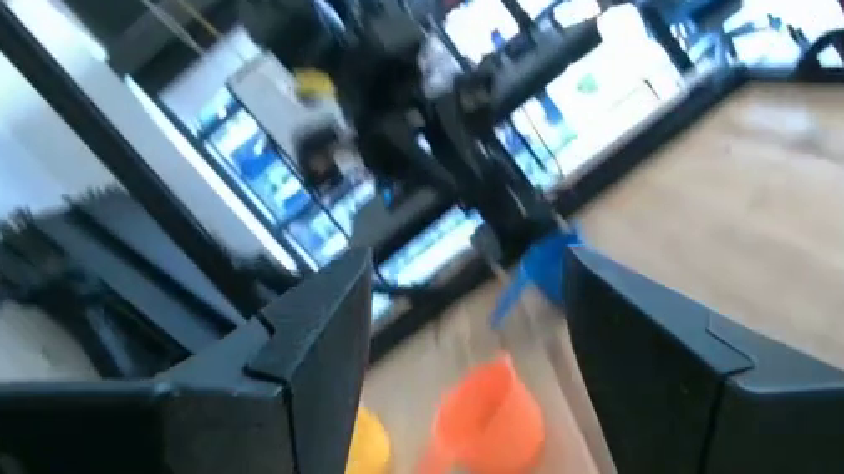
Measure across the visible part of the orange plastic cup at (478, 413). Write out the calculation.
Real size ≈ 8.9 cm
Edges: (437, 413), (540, 413)
Size in pixels = 540 - 437 = 103 px
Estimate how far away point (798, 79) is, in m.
0.655
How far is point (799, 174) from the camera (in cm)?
49.9
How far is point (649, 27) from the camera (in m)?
2.872
